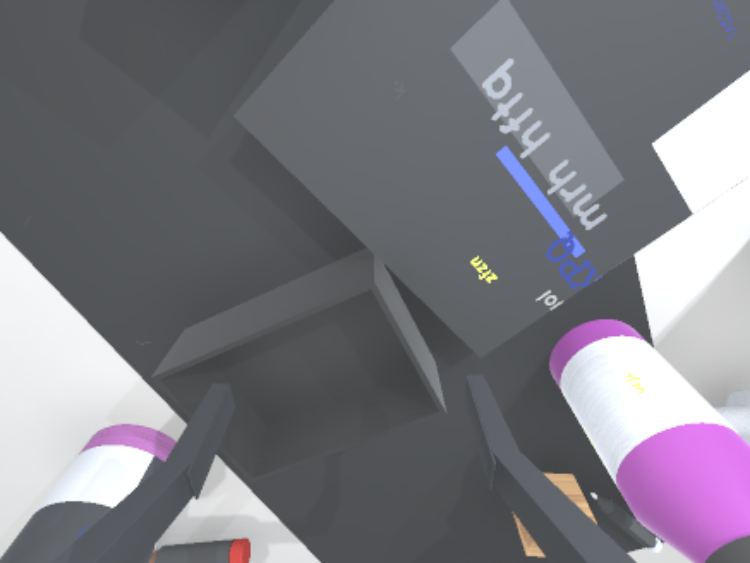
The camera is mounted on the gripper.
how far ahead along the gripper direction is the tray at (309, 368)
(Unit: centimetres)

8cm

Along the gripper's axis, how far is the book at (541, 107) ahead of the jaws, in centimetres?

6cm

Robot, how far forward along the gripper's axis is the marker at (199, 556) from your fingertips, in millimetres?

71mm

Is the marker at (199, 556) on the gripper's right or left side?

left

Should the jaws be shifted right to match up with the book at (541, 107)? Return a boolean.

true

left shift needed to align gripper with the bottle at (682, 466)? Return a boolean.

false

